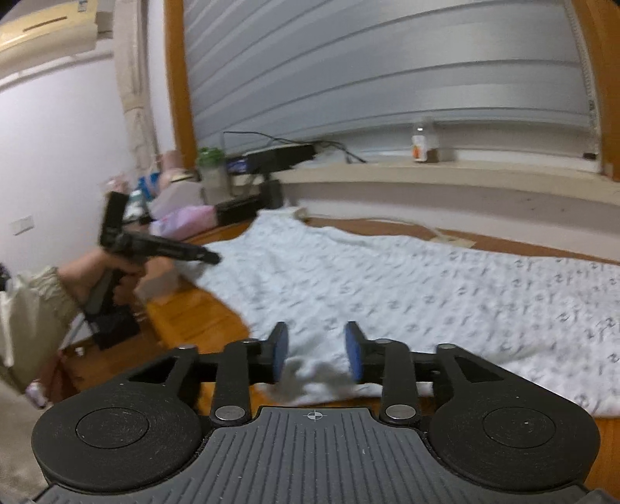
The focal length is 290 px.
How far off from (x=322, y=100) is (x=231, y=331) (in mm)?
571

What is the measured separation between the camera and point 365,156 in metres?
0.582

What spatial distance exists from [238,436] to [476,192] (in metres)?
0.452

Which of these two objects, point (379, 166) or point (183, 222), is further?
point (183, 222)

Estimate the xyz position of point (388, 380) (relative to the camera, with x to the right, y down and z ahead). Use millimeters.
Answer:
(19, 32, 71)

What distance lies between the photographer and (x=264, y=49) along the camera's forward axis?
677 mm

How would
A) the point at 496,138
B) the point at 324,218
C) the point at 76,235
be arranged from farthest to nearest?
the point at 76,235
the point at 324,218
the point at 496,138

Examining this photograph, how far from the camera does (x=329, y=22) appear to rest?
0.509 metres

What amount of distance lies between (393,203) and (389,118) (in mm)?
176

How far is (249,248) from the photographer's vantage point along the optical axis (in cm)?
48.0

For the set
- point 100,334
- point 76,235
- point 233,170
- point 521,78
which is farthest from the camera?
point 100,334

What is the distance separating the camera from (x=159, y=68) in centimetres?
111.4

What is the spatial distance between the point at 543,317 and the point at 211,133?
1168 mm

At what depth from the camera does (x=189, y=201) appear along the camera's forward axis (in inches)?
26.17

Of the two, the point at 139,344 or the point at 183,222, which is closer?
the point at 183,222

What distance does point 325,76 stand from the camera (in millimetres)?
584

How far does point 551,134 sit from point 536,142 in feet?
0.112

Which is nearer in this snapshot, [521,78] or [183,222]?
[521,78]

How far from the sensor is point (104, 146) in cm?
137.3

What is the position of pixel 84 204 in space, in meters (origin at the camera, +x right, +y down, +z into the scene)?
(-1.449, -0.337, 1.360)

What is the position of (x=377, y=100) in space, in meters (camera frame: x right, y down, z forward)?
(0.120, -0.319, 0.519)

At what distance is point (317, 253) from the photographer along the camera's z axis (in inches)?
16.25

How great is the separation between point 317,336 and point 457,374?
17.4 cm
